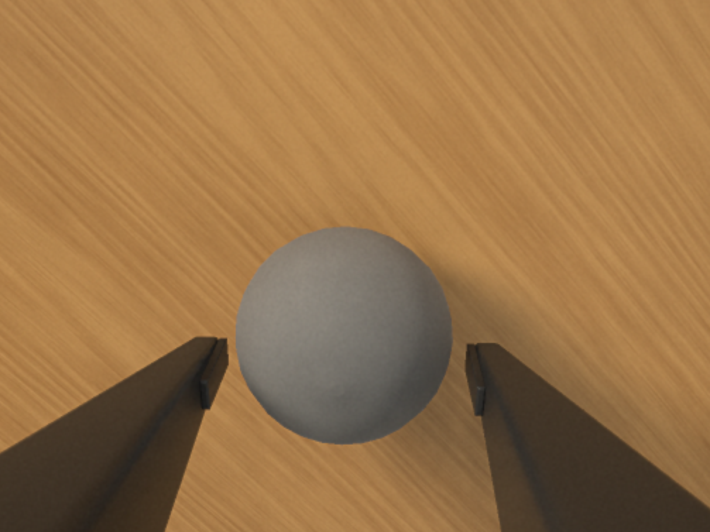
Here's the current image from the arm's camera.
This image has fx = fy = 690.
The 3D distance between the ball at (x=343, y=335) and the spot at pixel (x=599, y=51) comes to 0.10 metres.
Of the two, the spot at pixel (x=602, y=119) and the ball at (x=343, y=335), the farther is the spot at pixel (x=602, y=119).
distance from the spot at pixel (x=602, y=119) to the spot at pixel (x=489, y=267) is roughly 0.05 metres
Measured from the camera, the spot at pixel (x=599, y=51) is 0.18 metres away.
